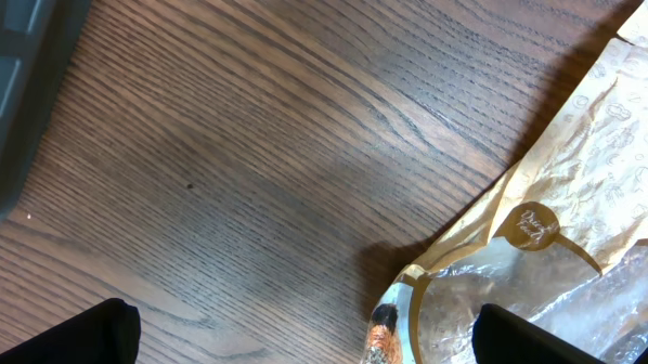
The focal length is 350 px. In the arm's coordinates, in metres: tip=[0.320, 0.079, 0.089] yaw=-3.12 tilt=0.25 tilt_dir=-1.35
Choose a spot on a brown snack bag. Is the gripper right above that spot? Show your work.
Brown snack bag: at (538, 255)
Where the gripper would land: (310, 219)
Error right in the image ≈ 0.106 m
Error up in the image ≈ -0.006 m
Image right, in the arm's axes = (cos(yaw), sin(yaw)) = (cos(-3.12), sin(-3.12)) = (-1.000, -0.022)
Image up, in the arm's axes = (-sin(yaw), cos(yaw)) = (0.022, -1.000)
Move = error right · image right + error up · image up = 0.106 · (-1.000, -0.022) + (-0.006) · (0.022, -1.000) = (-0.106, 0.004) m
New position = tip + move = (0.320, 0.079) + (-0.106, 0.004) = (0.214, 0.083) m
Length of the move = √((-0.106)² + 0.004²) = 0.106 m
Lined up (within 0.02 m)? 0.106 ≥ 0.02, so no
